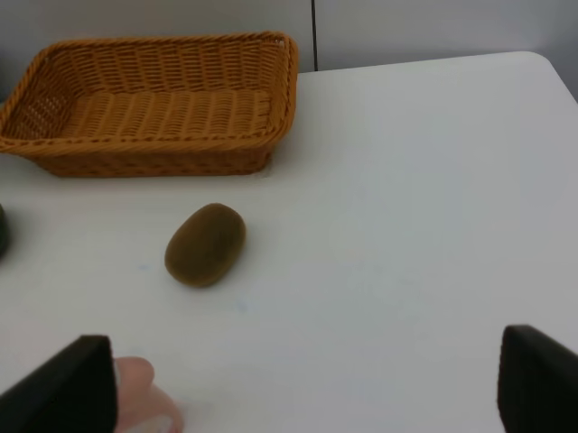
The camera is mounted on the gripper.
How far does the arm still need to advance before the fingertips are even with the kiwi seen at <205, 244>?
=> approximately 0.314 meters
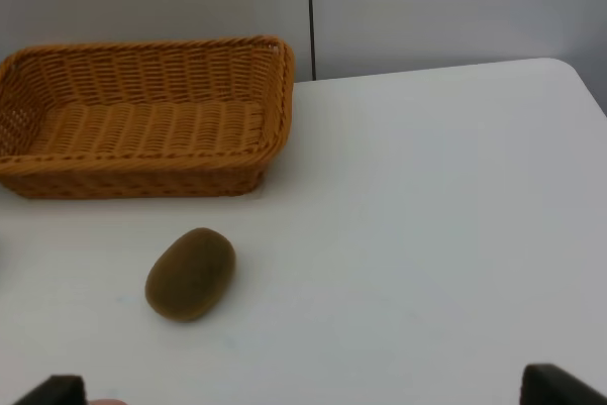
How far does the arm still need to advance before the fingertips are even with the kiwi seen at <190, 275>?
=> approximately 0.314 meters
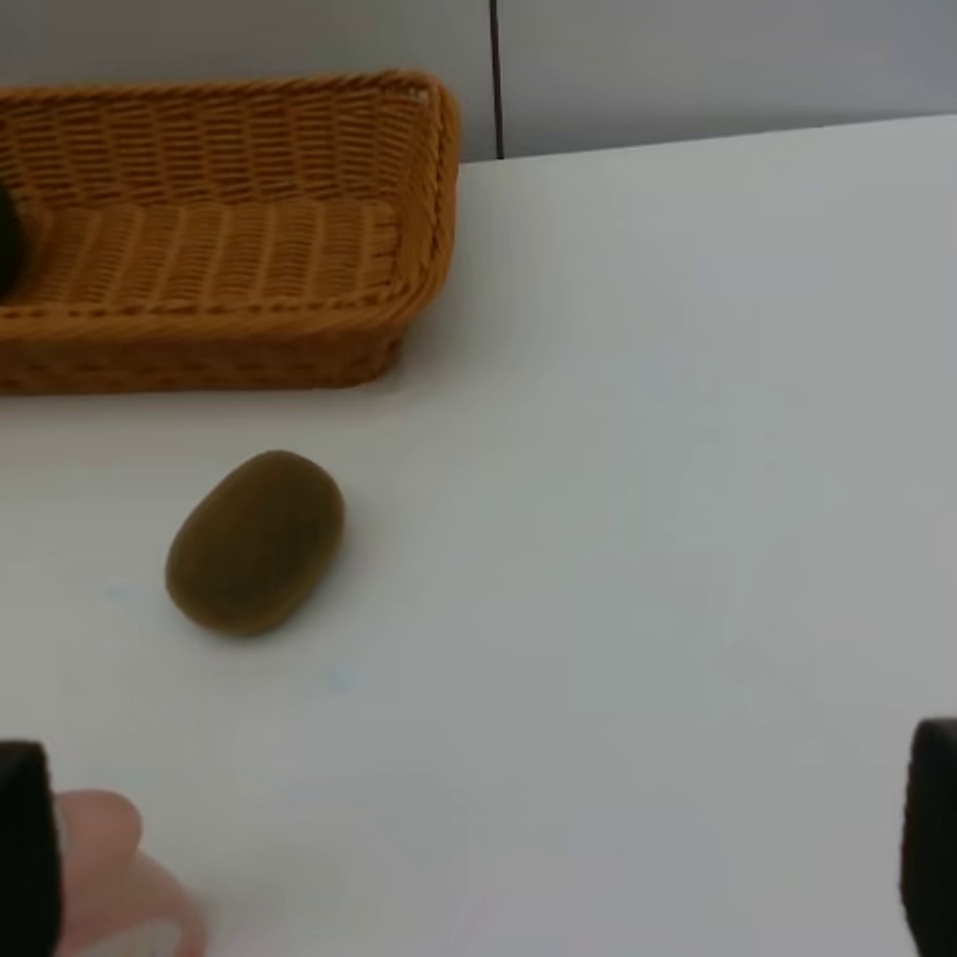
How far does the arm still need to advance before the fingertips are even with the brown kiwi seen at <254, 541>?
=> approximately 0.314 meters
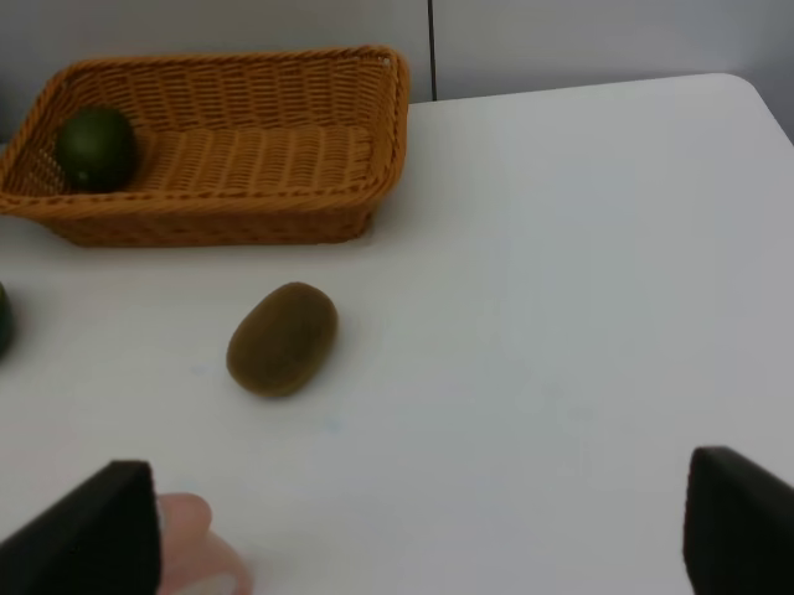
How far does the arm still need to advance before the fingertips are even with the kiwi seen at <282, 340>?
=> approximately 0.313 meters
